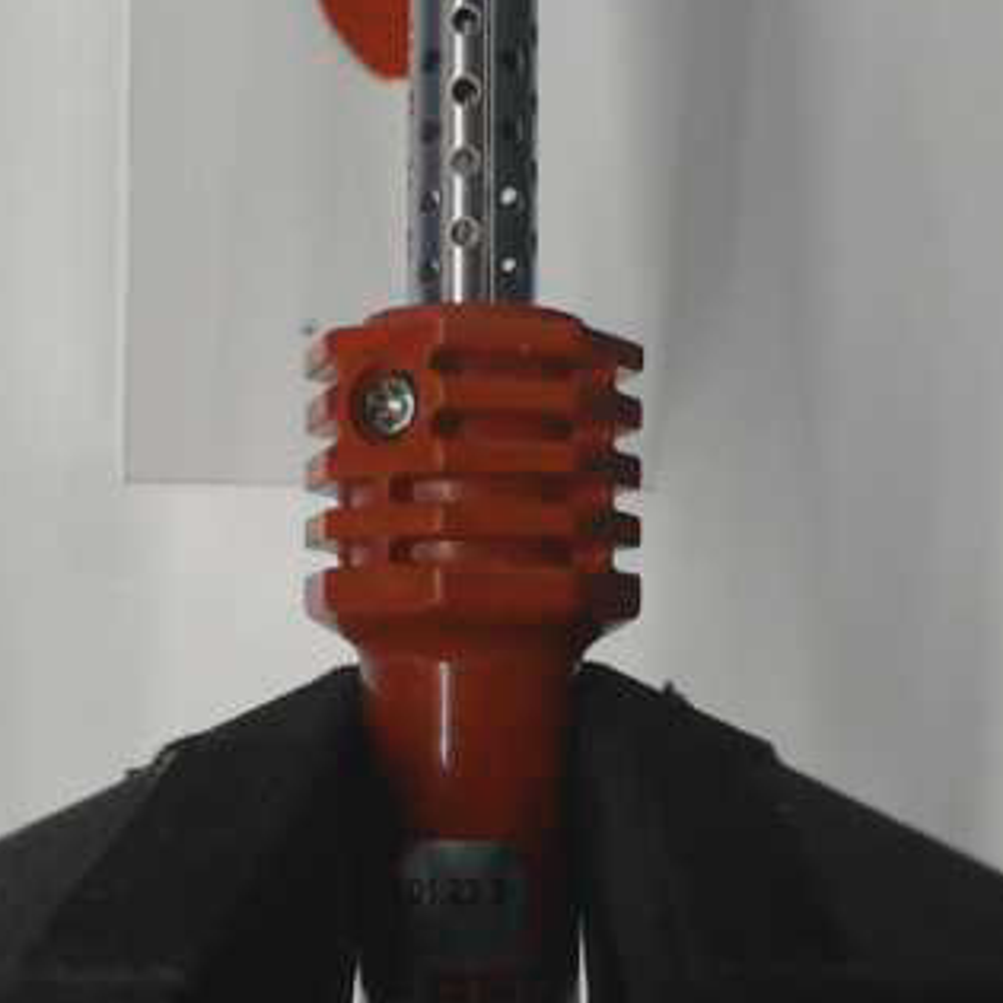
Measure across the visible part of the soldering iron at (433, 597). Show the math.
Real size: about 2.4 cm
Endpoints: (309, 596), (637, 601)
Size in pixels = sqrt((637 - 309)^2 + (601 - 596)^2) = 328 px
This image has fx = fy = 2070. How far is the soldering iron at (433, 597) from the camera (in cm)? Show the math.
Depth = focal length * real size / size in pixels = 2070 * 2.4 / 328 = 15.1 cm
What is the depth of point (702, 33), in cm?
22.3
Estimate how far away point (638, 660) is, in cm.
23.7
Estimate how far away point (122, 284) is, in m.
0.204
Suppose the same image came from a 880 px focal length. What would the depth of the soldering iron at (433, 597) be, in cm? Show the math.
Depth = focal length * real size / size in pixels = 880 * 2.4 / 328 = 6.4 cm
